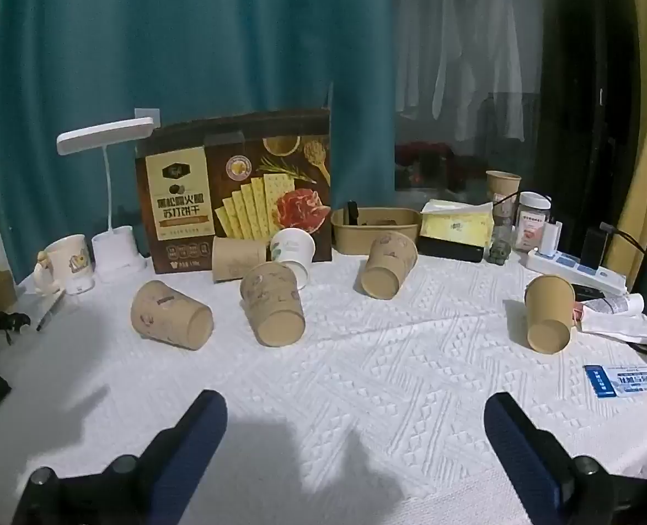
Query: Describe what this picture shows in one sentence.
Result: Several paper cups lie on a white textured cloth in front of a dark printed box, a lamp and assorted household items, with curtains and a window behind and black gripper jaws at the bottom.
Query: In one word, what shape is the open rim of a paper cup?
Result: Circular
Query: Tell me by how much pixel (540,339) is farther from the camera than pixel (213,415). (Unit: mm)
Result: 222 millimetres
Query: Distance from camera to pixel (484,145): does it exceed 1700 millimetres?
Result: no
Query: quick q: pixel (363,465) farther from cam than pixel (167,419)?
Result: no
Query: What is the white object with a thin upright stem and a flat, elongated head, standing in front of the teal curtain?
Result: It is a desk lamp.
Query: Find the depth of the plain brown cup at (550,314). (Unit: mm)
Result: 306 millimetres
